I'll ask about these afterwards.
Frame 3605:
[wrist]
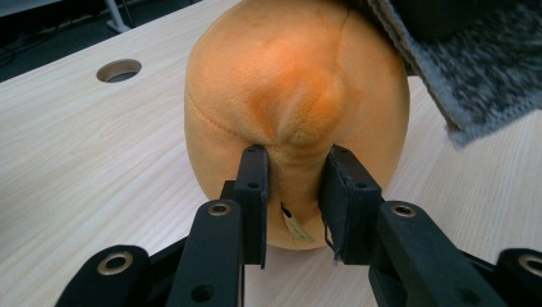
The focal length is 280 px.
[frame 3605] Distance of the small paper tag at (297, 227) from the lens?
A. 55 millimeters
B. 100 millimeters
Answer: B
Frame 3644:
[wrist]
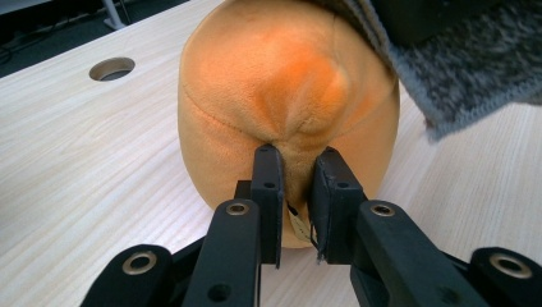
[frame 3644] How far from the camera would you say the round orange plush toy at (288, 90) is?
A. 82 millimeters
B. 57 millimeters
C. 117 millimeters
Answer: A
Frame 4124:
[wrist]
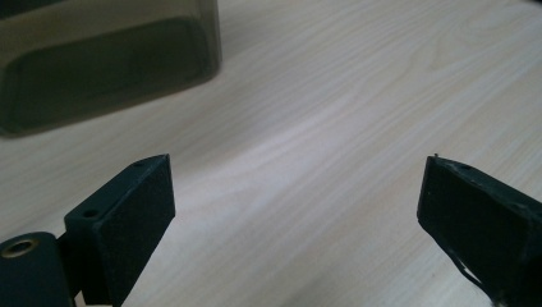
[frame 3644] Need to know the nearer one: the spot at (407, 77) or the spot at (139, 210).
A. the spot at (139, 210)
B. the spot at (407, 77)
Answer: B
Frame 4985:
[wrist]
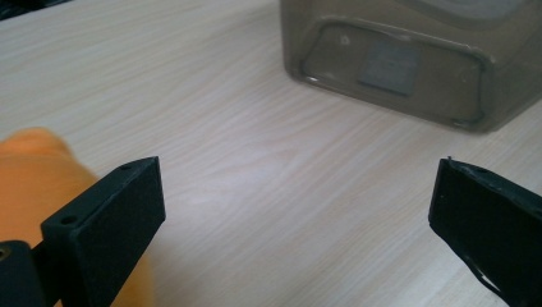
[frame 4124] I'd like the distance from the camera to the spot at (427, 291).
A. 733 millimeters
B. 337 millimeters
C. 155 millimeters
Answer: C
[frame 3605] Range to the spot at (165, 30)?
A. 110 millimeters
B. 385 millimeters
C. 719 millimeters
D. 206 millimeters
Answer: B
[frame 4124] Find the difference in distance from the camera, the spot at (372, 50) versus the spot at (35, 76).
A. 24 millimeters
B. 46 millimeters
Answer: B
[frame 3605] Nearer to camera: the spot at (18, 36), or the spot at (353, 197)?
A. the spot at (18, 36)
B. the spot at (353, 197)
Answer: B
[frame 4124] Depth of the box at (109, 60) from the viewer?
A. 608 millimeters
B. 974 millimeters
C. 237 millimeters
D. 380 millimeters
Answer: C
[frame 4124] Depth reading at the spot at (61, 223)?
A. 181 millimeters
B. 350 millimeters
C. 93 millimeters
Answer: A
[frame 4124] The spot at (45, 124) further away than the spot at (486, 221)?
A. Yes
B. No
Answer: A
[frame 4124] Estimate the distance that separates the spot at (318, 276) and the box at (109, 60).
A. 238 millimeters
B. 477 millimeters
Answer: A
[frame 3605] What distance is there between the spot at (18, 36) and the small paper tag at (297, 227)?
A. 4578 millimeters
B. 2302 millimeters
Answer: B
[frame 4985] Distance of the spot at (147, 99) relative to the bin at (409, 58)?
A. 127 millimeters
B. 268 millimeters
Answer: B
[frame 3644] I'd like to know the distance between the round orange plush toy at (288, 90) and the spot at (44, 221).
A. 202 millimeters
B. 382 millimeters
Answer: A
